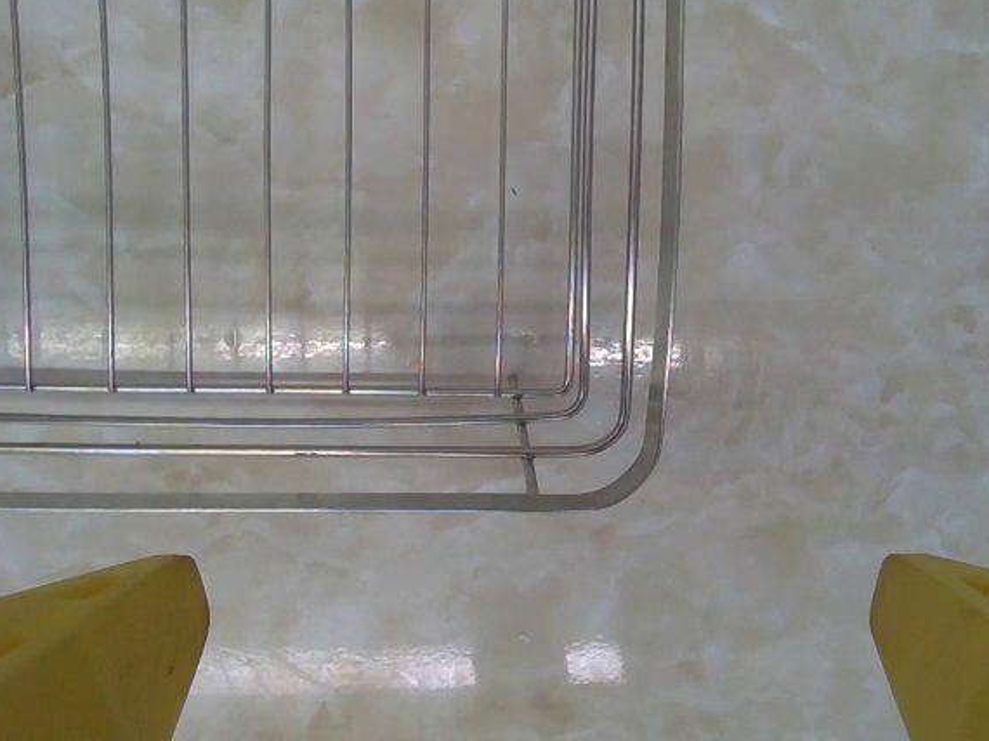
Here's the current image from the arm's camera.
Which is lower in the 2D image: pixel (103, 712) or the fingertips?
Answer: Pixel (103, 712).
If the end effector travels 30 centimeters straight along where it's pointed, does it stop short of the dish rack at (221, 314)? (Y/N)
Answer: N.
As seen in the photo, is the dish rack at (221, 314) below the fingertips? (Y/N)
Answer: N.
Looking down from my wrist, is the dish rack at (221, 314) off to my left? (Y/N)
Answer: Y.
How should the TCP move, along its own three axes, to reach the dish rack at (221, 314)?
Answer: Left 13.2 centimeters; down 4.5 centimeters; forward 19.2 centimeters.
